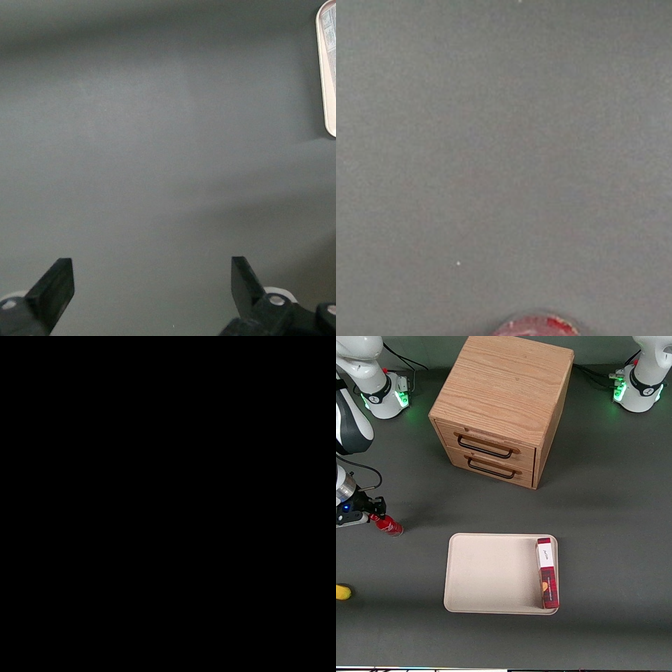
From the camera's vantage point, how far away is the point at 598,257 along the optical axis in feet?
1.002

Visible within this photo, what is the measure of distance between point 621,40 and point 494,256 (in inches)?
5.23

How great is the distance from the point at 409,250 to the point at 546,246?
0.074m

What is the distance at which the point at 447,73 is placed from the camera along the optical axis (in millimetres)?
326

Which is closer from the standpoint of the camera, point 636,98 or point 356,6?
point 636,98

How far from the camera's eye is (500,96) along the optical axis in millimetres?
321

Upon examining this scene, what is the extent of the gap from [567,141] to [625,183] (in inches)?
1.48

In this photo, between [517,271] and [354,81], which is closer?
[517,271]

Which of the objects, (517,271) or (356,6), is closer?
(517,271)

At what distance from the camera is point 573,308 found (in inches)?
11.94

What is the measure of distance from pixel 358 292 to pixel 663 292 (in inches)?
6.44

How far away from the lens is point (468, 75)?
325mm

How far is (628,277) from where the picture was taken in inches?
11.91

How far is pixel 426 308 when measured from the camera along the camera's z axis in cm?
31.0

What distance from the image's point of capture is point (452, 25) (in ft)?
1.079

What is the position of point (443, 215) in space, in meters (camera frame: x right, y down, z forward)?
(-0.032, 0.026, 0.316)

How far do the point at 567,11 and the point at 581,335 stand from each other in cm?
17.3

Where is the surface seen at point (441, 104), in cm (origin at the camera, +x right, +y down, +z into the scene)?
(-3.3, -3.3, 32.4)

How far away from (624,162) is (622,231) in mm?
37

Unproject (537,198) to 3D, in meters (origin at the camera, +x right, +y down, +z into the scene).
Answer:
(0.018, 0.017, 0.312)

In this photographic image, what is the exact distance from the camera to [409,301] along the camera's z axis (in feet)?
1.021
